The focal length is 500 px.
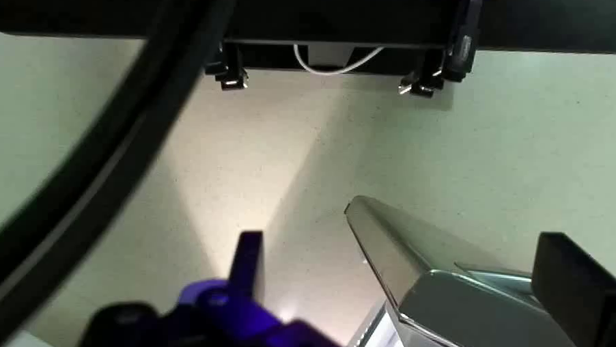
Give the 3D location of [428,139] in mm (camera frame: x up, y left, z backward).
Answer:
(77, -275, -1152)

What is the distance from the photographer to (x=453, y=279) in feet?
1.516

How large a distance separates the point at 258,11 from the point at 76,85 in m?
0.864

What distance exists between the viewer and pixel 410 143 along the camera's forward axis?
45.35 inches

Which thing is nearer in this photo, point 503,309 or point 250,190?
point 503,309

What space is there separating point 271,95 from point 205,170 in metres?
0.227

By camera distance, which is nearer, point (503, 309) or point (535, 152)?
point (503, 309)

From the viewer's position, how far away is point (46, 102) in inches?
44.36

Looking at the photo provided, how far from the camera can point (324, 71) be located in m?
1.022

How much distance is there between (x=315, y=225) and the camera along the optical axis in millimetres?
1166

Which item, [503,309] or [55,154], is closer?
[503,309]

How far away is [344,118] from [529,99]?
420 millimetres

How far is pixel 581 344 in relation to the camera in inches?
5.22

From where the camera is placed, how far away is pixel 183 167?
1146mm

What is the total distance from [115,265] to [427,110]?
31.89 inches

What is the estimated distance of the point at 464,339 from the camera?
0.473 m

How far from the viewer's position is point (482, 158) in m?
1.159

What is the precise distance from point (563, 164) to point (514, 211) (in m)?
0.153

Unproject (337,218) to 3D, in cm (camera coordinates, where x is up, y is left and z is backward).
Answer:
(-10.5, -6.9, -116.6)

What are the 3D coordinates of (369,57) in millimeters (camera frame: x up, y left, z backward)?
(231, -122, -1012)

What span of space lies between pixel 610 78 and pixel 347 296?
0.774 meters
